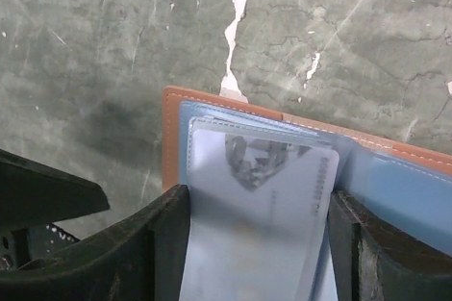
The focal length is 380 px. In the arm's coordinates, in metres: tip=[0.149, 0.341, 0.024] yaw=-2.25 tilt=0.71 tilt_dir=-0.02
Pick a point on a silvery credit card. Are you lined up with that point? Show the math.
Silvery credit card: pixel (260, 184)
Where the gripper would land if lowered straight down: (268, 191)
Offset right in the image ≈ 0.000 m
Offset up in the image ≈ 0.006 m
Image right, in the arm's axes = (cos(yaw), sin(yaw)) = (cos(-2.25), sin(-2.25)) = (-0.628, -0.778)
Image up, in the arm's axes = (-sin(yaw), cos(yaw)) = (0.778, -0.628)
Move = offset right * image right + offset up * image up = 0.000 * (-0.628, -0.778) + 0.006 * (0.778, -0.628) = (0.005, -0.004) m
Goal = tip + move = (0.149, 0.341) + (0.005, -0.004) = (0.154, 0.337) m
Length of the move = sqrt(0.005^2 + (-0.004)^2) = 0.006 m
Lined up (within 0.02 m)? 0.006 < 0.02, so yes
